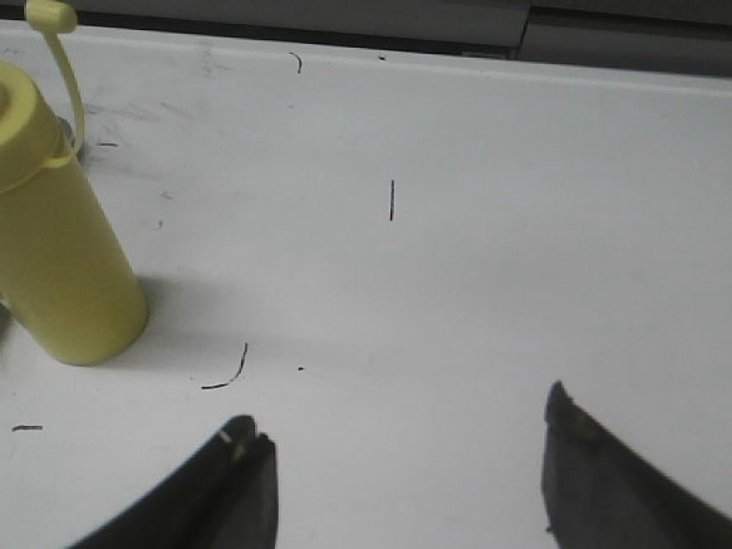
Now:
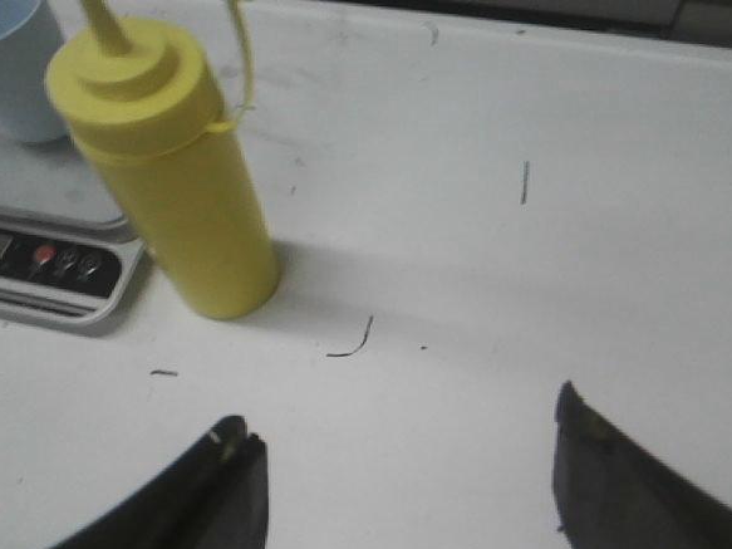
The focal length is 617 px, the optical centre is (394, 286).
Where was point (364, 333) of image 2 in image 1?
[240, 361]
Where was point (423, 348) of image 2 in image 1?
[301, 369]
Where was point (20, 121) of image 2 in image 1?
out of view
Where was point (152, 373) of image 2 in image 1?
[14, 430]
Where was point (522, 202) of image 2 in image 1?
[390, 220]
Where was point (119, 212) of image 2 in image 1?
out of view
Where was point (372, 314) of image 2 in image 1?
[247, 341]
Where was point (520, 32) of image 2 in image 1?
[381, 58]
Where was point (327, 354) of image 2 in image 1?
[202, 387]
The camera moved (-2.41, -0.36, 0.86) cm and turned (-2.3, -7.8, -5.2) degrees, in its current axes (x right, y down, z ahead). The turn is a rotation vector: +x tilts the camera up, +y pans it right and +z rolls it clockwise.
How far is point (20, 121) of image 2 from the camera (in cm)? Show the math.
In image 1: out of view, so can't triangulate
Depth ≈ 36.3 cm
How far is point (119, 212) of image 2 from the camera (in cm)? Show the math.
In image 1: out of view, so can't triangulate
Depth ≈ 36.5 cm
